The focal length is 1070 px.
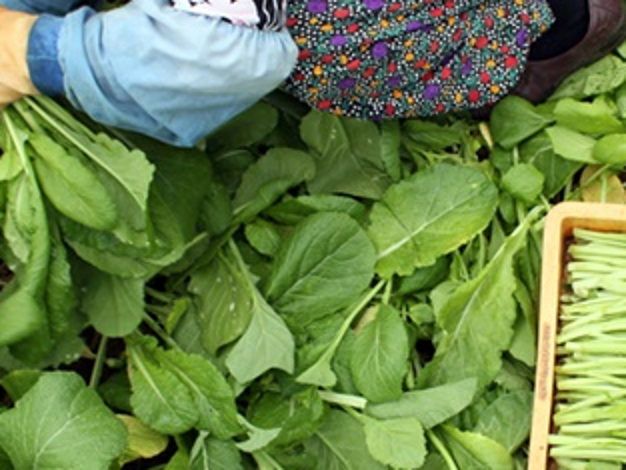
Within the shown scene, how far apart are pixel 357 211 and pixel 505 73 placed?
30 cm

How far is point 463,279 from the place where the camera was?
156 centimetres

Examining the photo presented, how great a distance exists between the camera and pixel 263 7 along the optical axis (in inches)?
43.2

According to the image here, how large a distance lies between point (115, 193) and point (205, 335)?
0.29 metres

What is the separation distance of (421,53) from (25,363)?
0.67 m

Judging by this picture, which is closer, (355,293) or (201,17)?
(201,17)

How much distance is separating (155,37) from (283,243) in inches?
20.8

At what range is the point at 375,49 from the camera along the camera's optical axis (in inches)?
53.5

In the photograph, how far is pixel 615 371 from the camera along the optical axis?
1388 millimetres

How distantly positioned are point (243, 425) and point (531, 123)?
2.05 ft

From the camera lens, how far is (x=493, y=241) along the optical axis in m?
1.60

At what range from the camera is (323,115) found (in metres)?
1.58

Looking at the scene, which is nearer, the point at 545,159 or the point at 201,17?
the point at 201,17

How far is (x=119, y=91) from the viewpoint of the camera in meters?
1.16

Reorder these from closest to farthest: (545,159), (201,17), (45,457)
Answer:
(201,17) → (45,457) → (545,159)

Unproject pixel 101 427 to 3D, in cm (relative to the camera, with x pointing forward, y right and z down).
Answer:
(132, -25, 23)

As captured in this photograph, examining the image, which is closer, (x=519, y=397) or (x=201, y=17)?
(x=201, y=17)

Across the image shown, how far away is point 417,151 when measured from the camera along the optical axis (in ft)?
5.45

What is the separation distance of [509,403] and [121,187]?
611 mm

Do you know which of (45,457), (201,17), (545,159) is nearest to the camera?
(201,17)

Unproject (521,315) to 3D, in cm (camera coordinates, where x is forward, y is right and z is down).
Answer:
(152, 30, 12)

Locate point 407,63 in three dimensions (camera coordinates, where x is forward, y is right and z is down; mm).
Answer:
(1393, 123, -225)

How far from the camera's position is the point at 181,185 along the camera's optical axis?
1.49 metres
